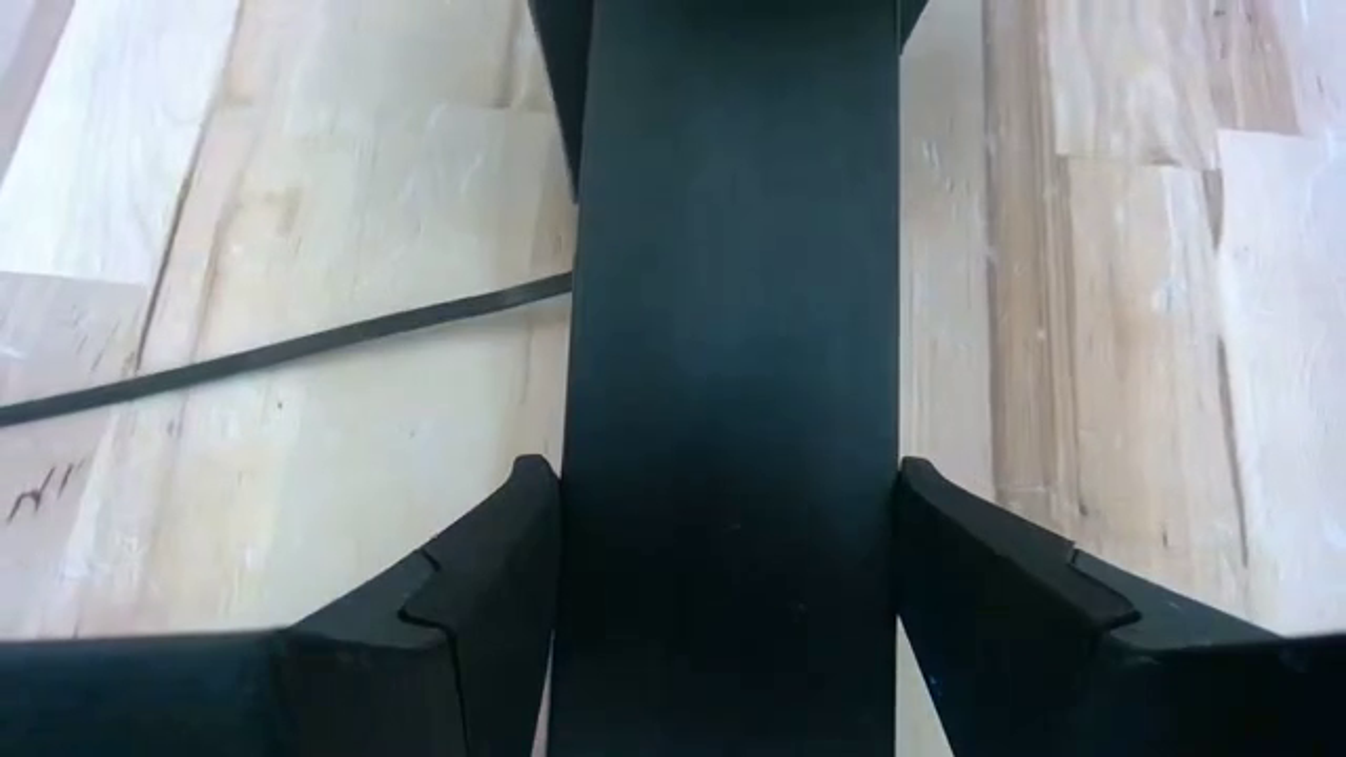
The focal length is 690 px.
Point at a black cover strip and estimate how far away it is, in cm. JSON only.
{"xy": [726, 631], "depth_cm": 8.9}
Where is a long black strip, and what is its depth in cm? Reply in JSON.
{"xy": [465, 308], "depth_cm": 16.1}
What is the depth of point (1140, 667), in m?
0.055
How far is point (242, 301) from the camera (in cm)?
16.1
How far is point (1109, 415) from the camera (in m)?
0.161
